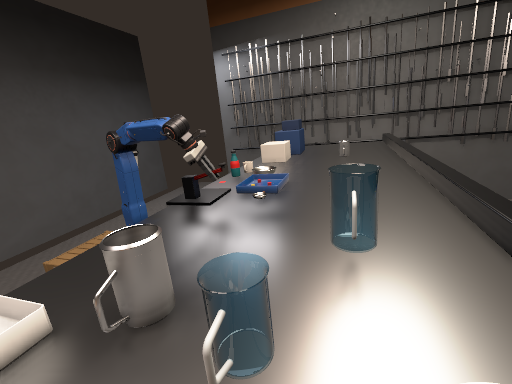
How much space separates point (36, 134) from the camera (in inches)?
123.90

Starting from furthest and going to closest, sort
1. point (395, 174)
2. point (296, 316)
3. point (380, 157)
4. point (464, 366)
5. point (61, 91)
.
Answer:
point (61, 91) > point (380, 157) > point (395, 174) > point (296, 316) > point (464, 366)

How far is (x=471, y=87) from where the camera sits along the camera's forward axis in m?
2.902

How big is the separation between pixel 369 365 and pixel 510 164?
12.636 feet

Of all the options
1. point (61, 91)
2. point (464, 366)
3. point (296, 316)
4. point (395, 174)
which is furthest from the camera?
point (61, 91)

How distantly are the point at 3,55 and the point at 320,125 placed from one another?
3757 millimetres

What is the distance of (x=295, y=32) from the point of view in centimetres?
330.1

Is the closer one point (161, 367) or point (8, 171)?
point (161, 367)

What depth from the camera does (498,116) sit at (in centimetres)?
290.0

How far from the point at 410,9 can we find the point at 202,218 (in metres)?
3.414

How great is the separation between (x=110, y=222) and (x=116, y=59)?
266.2cm

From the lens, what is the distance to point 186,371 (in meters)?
0.393

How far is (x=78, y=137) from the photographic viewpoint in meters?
3.638

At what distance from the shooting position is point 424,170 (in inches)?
48.50

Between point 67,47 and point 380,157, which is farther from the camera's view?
point 67,47

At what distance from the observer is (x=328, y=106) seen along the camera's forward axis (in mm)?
3427

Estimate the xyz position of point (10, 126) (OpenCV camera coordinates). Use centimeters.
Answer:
(-274.8, -73.3, 290.4)

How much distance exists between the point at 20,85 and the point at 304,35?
11.237 ft

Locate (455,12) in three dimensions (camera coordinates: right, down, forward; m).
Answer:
(2.123, -1.910, 2.761)

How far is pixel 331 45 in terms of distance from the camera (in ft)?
10.551

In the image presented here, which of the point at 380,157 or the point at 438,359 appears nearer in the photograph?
the point at 438,359

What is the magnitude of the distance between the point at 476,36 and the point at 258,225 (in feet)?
11.421

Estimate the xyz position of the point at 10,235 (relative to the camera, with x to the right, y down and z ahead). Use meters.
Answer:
(-2.744, 0.486, 2.901)
